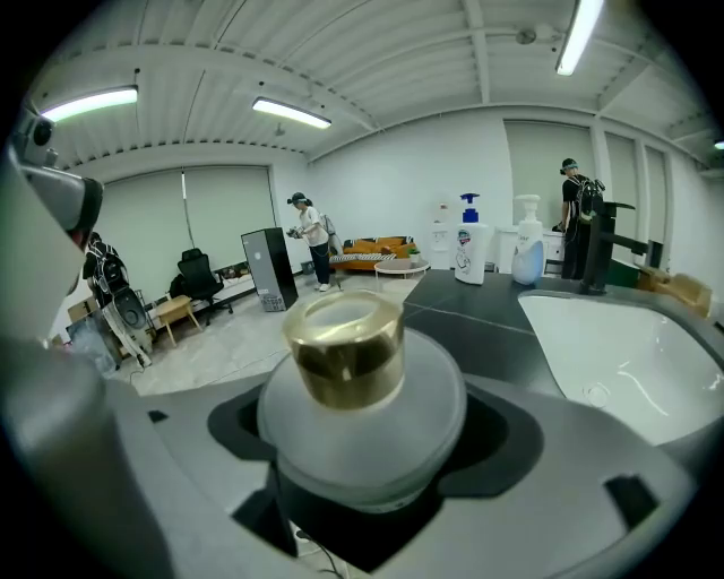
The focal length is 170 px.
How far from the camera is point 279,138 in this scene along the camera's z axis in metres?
2.612

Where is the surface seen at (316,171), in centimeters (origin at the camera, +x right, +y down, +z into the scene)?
(-125.7, -306.7, 383.5)

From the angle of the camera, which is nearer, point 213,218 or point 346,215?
point 213,218

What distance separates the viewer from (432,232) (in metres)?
2.660

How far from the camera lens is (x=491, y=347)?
0.156 metres

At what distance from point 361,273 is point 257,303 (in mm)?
2106

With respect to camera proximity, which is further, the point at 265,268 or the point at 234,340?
the point at 265,268

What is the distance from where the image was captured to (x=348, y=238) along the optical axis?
411.1cm

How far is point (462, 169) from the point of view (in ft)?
7.407

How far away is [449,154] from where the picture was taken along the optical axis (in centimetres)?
226.3

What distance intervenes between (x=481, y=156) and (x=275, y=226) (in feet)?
14.365

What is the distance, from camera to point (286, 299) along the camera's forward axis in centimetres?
230.2

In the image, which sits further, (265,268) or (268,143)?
(268,143)

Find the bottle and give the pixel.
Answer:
(346, 351)

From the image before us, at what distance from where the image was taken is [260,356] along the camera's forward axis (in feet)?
4.465

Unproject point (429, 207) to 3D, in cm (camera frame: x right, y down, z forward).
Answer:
(117.9, -149.7, 284.0)

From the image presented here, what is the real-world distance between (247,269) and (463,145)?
185.70 inches

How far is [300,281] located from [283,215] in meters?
1.613
